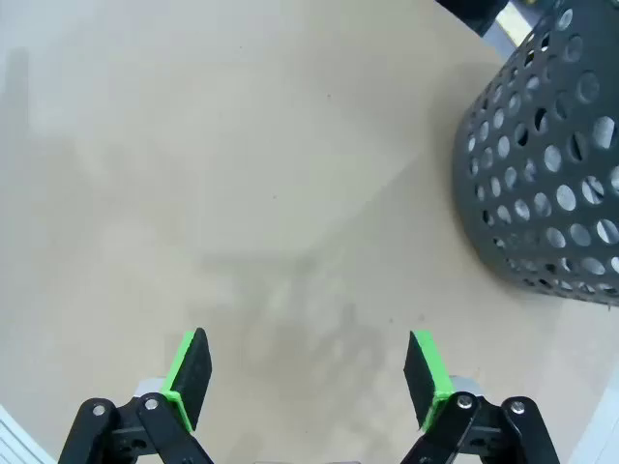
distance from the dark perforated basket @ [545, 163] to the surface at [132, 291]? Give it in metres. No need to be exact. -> 0.27 metres
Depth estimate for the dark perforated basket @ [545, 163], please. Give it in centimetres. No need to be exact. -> 15 centimetres
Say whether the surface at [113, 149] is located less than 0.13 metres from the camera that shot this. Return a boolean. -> false
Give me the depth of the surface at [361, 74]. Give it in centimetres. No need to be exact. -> 28 centimetres
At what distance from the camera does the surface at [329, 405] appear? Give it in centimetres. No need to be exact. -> 24 centimetres
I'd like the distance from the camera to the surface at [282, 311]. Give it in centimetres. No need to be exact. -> 24 centimetres
